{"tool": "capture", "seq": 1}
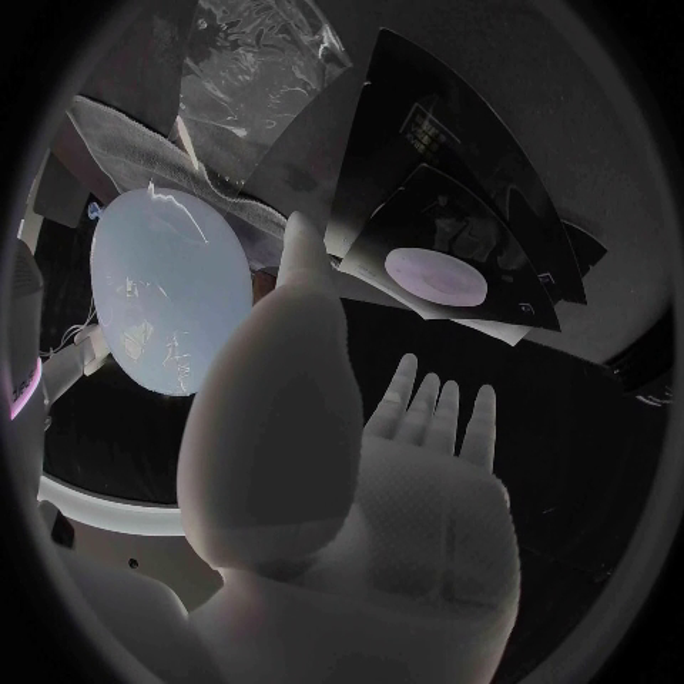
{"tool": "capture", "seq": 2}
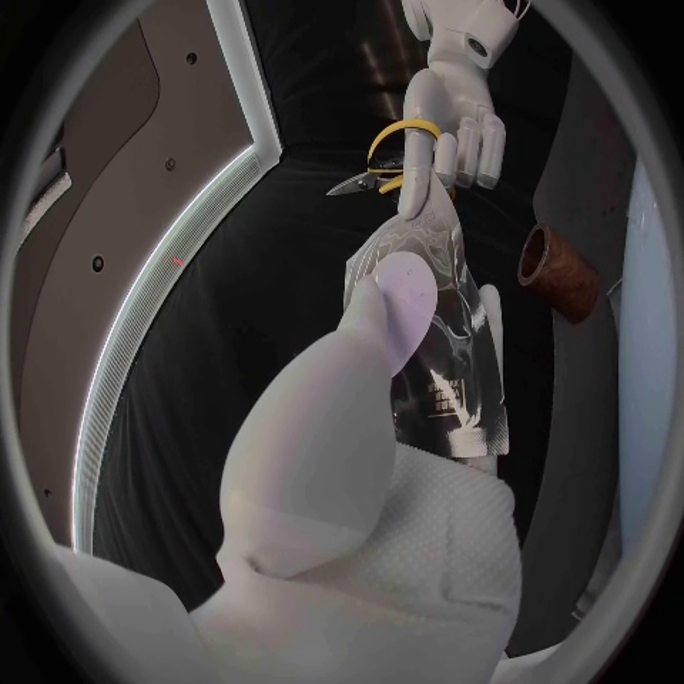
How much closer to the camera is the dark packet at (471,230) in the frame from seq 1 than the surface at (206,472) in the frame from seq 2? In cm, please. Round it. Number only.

46

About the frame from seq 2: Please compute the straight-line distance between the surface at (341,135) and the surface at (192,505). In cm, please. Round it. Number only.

175

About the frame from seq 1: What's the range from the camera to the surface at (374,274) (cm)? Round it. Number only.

20

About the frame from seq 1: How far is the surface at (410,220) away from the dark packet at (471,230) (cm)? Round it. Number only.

4

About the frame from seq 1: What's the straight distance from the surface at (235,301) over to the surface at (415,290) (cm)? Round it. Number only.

19

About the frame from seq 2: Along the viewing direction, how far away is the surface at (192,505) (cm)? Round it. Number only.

50

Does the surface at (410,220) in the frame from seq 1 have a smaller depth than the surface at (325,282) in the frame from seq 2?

Yep.

